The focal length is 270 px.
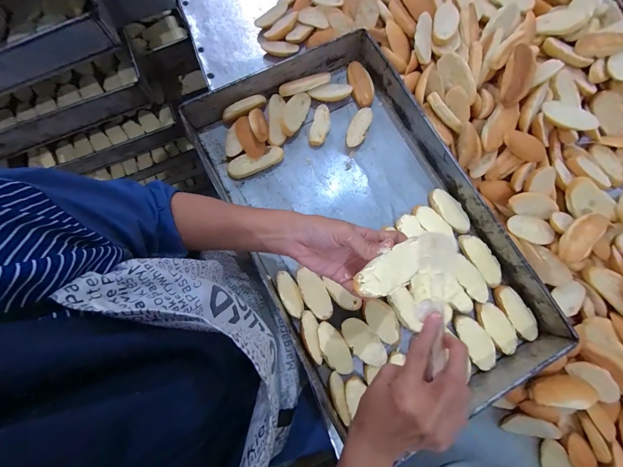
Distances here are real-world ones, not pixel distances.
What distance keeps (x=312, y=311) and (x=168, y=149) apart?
25.50 inches

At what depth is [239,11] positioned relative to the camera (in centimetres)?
55.7

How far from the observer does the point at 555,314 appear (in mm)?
399

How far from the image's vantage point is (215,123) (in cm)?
50.1

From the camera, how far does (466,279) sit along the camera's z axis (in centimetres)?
43.6

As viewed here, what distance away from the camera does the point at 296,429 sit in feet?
1.474

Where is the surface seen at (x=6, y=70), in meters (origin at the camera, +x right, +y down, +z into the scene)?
(-0.427, -0.228, 0.375)

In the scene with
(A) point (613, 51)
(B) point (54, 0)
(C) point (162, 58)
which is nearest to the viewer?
(B) point (54, 0)

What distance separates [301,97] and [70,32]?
0.342 m

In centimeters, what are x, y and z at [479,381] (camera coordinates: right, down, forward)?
(25.6, 22.6, 40.8)

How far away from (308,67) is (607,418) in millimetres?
739

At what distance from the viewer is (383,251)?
277 mm

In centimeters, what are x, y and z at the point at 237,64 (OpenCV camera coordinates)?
(-14.8, -34.0, 53.8)

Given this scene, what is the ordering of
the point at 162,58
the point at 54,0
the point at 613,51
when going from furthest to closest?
the point at 162,58
the point at 613,51
the point at 54,0

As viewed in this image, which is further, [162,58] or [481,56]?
[162,58]

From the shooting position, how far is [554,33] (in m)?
0.473

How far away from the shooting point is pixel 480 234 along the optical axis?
1.510 ft

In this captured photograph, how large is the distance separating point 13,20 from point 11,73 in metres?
0.134

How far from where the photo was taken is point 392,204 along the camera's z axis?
485 mm

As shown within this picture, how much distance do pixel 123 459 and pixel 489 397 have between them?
425mm

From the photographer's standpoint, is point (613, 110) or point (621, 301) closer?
point (621, 301)

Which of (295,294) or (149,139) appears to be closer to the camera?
(295,294)

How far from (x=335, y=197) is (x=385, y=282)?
241 mm
